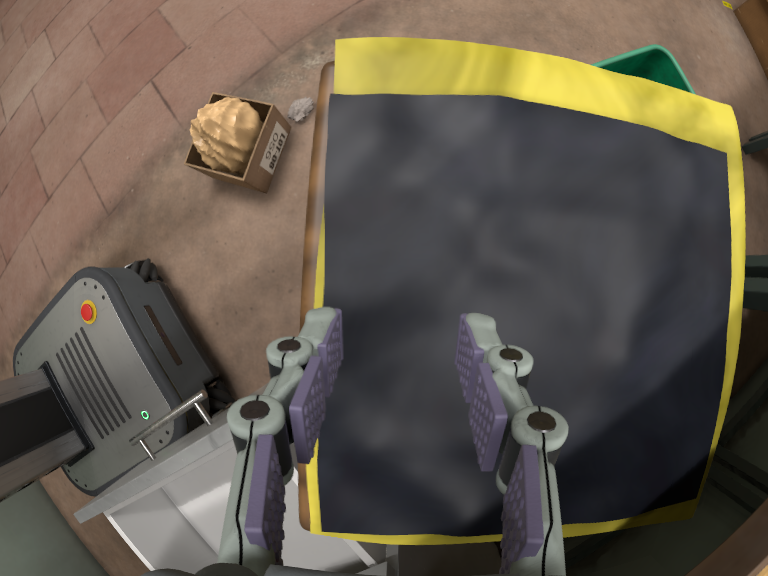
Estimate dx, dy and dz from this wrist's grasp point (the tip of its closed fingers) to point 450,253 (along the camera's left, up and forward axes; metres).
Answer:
(-0.036, 0.047, 0.108)

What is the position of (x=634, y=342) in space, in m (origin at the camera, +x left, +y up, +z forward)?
(-0.178, -0.039, 0.240)

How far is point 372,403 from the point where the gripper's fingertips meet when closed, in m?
0.126

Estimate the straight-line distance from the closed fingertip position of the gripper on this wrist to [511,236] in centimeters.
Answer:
14.2

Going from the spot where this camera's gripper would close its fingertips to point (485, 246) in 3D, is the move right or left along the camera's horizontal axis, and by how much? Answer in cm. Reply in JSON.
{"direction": "right", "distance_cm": 5.8}

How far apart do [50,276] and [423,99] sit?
121.3 cm

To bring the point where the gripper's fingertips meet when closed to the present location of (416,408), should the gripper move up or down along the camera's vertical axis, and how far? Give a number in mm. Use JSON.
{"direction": "down", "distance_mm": 54}

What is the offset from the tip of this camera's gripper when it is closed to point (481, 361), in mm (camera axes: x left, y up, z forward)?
(-26, 2, -13)

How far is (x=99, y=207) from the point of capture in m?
0.869

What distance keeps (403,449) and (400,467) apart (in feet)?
0.046

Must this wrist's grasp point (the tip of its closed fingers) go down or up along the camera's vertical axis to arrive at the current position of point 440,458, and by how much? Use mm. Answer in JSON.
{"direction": "down", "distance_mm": 92}

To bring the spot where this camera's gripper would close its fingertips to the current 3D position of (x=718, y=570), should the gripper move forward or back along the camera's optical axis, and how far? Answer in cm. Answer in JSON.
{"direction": "back", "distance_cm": 3.6}

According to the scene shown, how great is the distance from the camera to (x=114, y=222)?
0.869 meters

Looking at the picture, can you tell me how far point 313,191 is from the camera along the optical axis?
0.253 m

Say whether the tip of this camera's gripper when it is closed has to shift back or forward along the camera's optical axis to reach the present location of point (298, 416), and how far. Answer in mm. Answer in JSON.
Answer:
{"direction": "back", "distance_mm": 41}

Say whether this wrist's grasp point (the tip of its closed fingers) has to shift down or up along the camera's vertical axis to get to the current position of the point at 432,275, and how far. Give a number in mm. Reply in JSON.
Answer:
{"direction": "up", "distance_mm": 33}

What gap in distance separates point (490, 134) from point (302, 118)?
0.699m

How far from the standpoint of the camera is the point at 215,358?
2.860 ft

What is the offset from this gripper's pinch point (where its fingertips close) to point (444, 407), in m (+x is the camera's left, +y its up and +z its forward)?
(-0.035, -0.054, 0.114)

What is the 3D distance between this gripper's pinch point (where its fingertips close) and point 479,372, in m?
0.033
